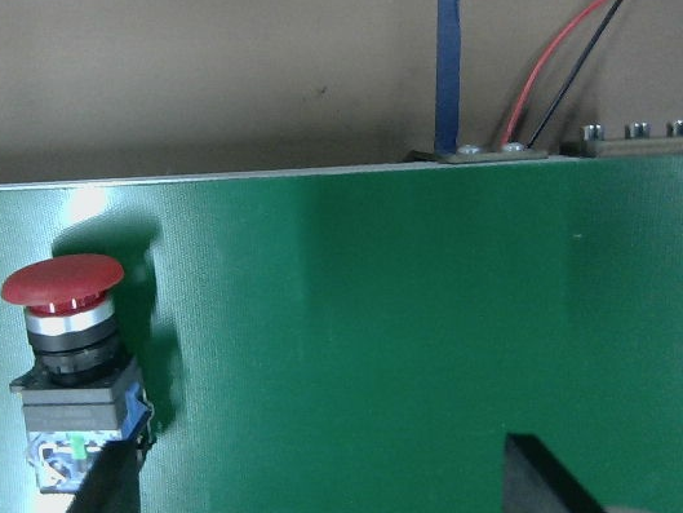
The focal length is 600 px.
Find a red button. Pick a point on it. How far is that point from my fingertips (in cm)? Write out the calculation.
Where the fingertips would meet: at (316, 450), depth ≈ 16.0 cm
Red button: at (61, 284), depth ≈ 19.6 cm
Forward = object depth − fingertip depth = 19.6 − 16.0 = 3.6 cm
Right of the fingertips ≈ -8.1 cm
Down from the fingertips ≈ -4.1 cm
Total distance = √(forward² + right² + down²) = √(3.6² + (-8.1)² + (-4.1)²) = 9.8 cm
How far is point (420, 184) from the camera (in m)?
0.20
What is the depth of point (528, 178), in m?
0.20
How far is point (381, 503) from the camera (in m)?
0.22
